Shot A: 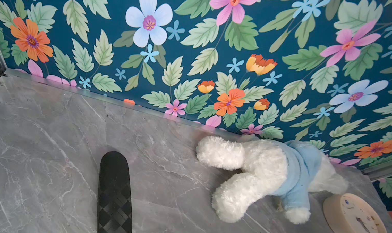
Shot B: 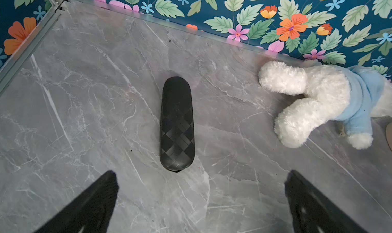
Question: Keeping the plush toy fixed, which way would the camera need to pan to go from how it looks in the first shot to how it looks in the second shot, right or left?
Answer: left

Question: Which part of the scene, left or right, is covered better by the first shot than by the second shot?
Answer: right

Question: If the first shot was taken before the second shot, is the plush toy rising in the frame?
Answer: yes

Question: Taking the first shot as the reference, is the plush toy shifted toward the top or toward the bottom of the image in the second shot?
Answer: toward the top

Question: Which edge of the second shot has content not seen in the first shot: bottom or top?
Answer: bottom

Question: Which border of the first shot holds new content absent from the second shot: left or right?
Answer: right

